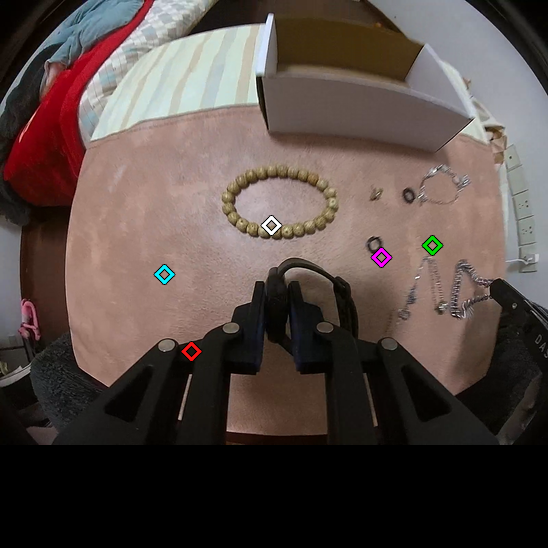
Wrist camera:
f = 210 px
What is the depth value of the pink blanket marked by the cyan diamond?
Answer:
15.9 centimeters.
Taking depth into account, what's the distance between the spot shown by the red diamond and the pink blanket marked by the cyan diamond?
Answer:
11.6 centimeters.
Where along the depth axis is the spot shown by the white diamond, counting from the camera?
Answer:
16.2 centimeters.
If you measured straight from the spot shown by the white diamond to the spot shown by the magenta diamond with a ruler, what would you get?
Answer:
9.2 centimeters.
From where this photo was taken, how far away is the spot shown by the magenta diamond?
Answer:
15.3 centimeters.
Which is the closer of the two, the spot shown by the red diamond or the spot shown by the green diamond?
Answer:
The spot shown by the red diamond.
